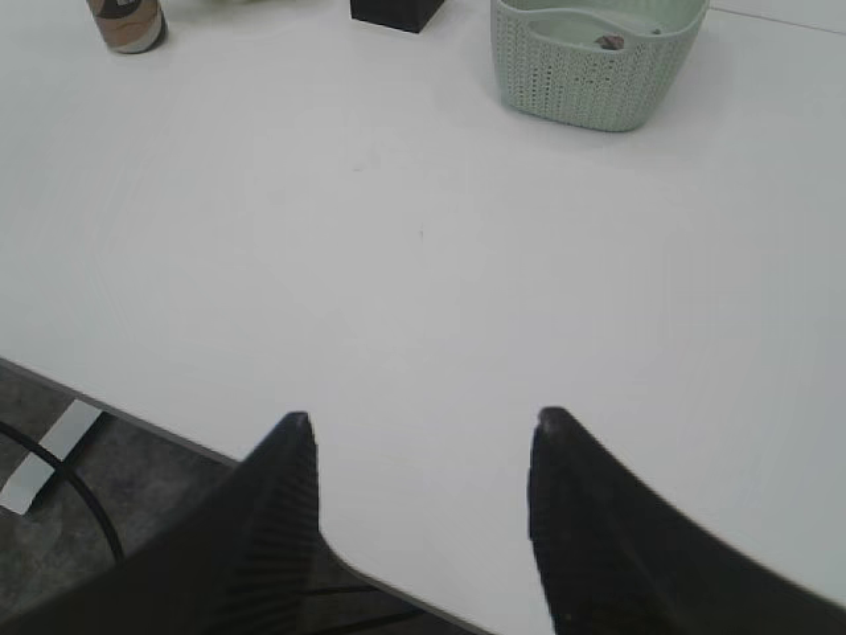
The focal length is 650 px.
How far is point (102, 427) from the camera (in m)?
1.191
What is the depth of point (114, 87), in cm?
56.4
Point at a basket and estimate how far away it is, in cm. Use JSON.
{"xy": [557, 76], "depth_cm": 48.0}
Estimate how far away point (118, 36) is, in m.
0.577
